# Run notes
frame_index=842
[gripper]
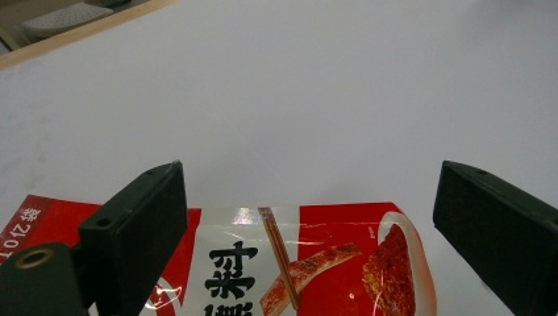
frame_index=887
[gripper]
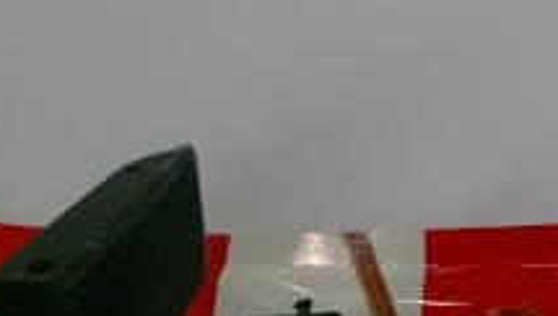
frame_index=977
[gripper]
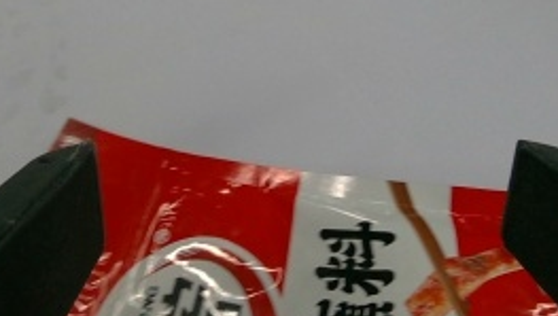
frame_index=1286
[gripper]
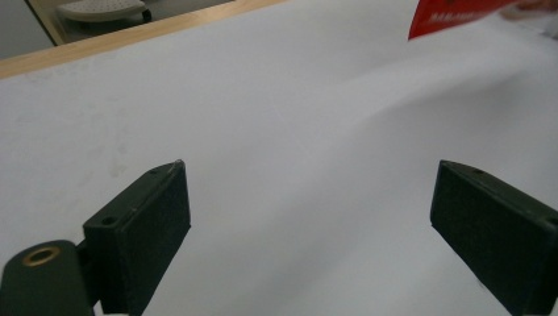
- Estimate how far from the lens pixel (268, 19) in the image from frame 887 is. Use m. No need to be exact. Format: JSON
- {"answer_m": 0.24}
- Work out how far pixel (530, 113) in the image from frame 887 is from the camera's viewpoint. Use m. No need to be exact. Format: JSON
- {"answer_m": 0.18}
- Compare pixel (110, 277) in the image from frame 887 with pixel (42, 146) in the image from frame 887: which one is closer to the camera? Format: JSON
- {"answer": "pixel (110, 277) in the image from frame 887"}
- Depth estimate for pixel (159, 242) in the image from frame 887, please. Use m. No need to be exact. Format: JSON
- {"answer_m": 0.09}
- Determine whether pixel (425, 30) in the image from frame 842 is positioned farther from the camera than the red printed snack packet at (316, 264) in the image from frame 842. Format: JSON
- {"answer": true}
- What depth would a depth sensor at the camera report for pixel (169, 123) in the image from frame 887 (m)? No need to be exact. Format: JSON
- {"answer_m": 0.22}
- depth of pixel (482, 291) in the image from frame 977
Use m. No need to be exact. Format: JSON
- {"answer_m": 0.15}
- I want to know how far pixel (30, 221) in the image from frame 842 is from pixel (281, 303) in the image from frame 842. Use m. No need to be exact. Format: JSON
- {"answer_m": 0.15}
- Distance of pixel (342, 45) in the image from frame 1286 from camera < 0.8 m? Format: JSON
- {"answer": true}
